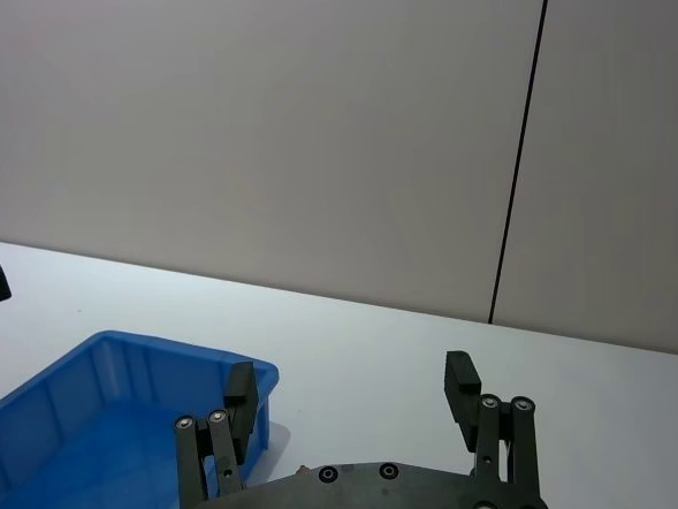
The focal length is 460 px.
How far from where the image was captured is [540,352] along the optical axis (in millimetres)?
501

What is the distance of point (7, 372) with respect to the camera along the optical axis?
462mm

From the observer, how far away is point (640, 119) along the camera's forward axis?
0.433 m

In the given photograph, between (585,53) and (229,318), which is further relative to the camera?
(229,318)

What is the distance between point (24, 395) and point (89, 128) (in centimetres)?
39.7

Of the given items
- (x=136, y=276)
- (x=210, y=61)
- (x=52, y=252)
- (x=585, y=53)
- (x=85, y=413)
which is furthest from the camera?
(x=52, y=252)

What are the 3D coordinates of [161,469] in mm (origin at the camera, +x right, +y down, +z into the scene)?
(-140, 170, 356)

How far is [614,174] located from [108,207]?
64.3cm

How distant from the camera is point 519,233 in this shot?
515 mm

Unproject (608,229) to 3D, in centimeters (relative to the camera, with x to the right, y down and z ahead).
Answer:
(28.9, -2.7, 48.3)

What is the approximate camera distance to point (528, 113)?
46.4 centimetres

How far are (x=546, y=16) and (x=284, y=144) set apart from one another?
305 mm

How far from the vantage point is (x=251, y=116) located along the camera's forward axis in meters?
0.549

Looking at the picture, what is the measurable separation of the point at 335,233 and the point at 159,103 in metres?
0.274

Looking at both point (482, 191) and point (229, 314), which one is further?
point (229, 314)

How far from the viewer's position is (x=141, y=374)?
0.405m

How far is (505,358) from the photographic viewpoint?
0.494 metres

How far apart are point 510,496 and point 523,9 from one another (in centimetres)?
46.3

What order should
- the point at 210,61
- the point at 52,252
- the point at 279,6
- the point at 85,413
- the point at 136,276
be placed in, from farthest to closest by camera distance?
the point at 52,252
the point at 136,276
the point at 210,61
the point at 279,6
the point at 85,413

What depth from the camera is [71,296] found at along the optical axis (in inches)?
23.15

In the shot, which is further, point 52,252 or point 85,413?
point 52,252

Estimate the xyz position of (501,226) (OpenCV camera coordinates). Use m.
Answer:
(0.186, -0.032, 0.518)

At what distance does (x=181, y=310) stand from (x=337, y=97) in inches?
12.68
